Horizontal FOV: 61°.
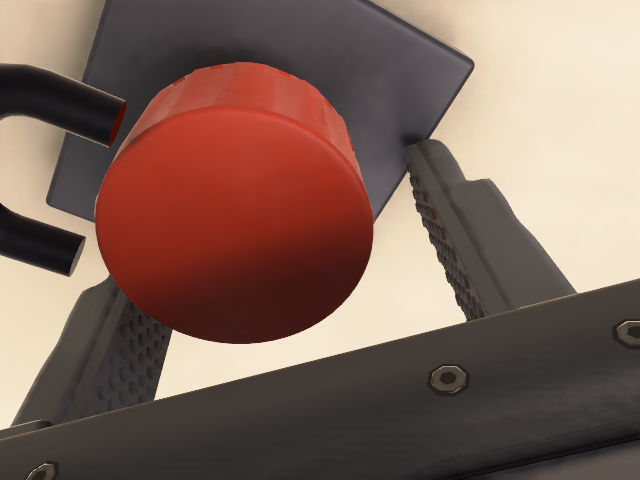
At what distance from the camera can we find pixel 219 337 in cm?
11.4

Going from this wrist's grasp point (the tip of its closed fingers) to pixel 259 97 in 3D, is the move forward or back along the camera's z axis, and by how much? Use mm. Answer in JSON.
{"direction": "back", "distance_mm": 62}

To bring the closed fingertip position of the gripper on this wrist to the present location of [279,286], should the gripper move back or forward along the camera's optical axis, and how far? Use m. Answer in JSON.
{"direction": "back", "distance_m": 0.048}

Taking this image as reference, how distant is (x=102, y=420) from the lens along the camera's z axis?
0.233ft

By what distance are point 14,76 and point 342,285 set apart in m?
0.066

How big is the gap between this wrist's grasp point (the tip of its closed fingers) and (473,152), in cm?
6.4

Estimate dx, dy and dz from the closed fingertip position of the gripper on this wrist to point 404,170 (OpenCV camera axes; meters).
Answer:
(0.033, -0.012, 0.000)

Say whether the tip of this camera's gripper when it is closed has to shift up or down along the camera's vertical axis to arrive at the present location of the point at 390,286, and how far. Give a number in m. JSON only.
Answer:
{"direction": "down", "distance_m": 0.025}

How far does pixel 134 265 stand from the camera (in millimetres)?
103

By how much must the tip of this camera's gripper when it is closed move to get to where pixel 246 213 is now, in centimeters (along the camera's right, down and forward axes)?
(-0.5, 0.3, -5.7)

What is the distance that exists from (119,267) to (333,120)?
0.052 meters

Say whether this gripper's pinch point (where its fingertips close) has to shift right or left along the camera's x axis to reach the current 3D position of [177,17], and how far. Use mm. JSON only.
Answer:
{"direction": "left", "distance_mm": 26}

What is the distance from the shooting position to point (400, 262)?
195mm

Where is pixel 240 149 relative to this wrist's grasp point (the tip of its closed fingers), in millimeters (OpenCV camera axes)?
(-5, -7, -63)

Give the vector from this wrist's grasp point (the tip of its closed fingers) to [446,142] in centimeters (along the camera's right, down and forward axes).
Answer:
(4.9, -2.3, 1.6)

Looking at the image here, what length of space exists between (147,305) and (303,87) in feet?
0.178

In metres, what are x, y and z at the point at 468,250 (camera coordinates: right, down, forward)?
(0.028, 0.002, 0.101)

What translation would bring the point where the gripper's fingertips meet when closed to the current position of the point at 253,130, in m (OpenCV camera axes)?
(-0.003, -0.010, -0.065)

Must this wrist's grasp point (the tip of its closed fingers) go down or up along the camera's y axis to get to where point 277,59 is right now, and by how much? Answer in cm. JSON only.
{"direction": "up", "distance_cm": 3.8}

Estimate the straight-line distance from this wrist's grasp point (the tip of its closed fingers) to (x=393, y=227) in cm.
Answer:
4.6
